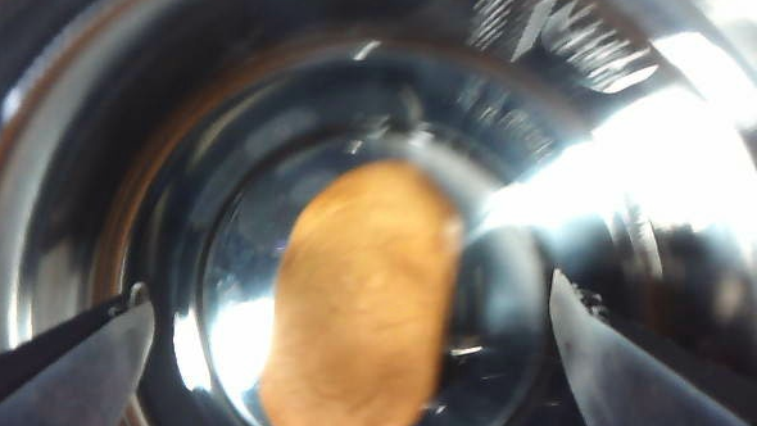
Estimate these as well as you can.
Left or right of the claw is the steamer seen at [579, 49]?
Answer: Right
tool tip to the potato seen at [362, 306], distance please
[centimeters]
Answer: Approximately 2.7 cm
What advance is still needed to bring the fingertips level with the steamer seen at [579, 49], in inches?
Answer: Approximately 2.2 in
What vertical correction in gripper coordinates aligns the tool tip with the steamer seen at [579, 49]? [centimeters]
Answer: 4.9 cm up
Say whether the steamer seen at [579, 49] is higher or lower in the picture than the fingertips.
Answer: Higher
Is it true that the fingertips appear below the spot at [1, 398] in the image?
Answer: No
